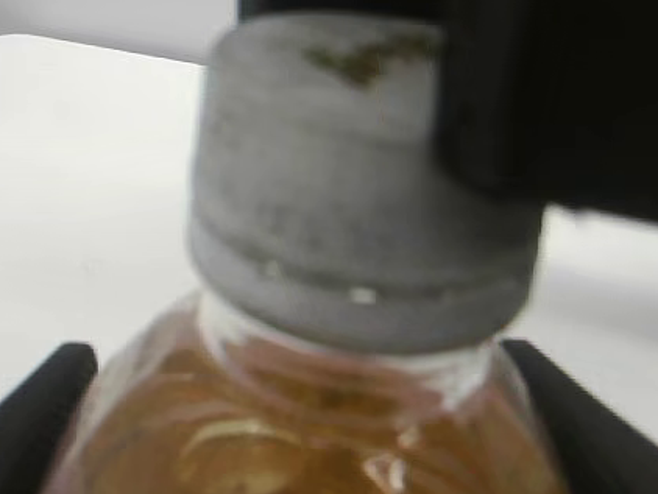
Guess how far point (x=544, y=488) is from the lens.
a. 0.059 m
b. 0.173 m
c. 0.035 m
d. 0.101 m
d
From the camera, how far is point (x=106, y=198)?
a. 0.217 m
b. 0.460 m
b
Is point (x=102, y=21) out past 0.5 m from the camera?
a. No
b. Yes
b
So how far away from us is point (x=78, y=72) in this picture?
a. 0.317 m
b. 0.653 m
b
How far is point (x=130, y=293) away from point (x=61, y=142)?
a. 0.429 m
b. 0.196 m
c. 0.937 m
b
